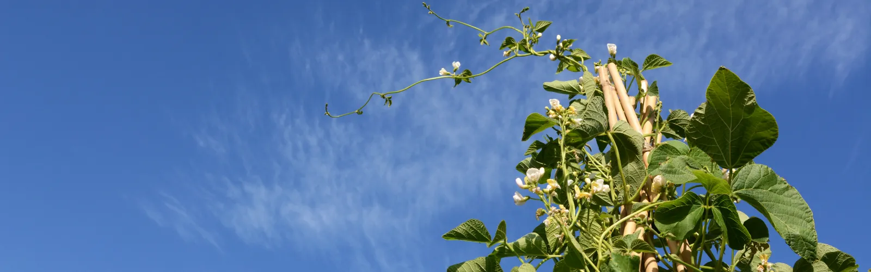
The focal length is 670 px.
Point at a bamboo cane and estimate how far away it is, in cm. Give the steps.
Pixel: (624, 98)
Opposite edges: (609, 63), (638, 131)
Apparent size = √((638 - 609)² + (131 - 63)²) = 74 px
True size ≈ 11.8 cm
Distance = focal length × true size / apparent size = 670 × 11.8 / 74 = 106.8 cm
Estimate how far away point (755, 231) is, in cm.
80.8
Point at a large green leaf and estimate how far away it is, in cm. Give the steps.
Pixel: (731, 122)
Opposite edges: (717, 70), (743, 165)
Apparent size = √((743 - 717)² + (165 - 70)²) = 98 px
True size ≈ 10.6 cm
Distance = focal length × true size / apparent size = 670 × 10.6 / 98 = 72.5 cm
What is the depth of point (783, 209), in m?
0.746
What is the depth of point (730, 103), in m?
0.714
